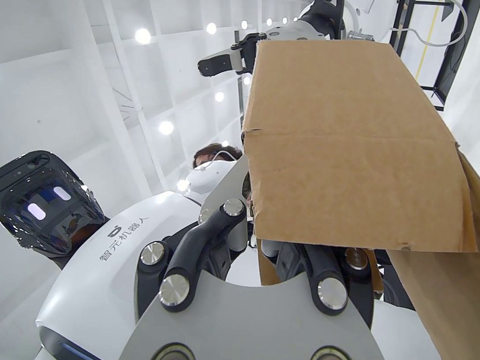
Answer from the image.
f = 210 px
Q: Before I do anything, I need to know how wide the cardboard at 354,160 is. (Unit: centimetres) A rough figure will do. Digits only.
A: 7
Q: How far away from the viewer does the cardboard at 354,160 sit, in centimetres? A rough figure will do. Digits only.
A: 7
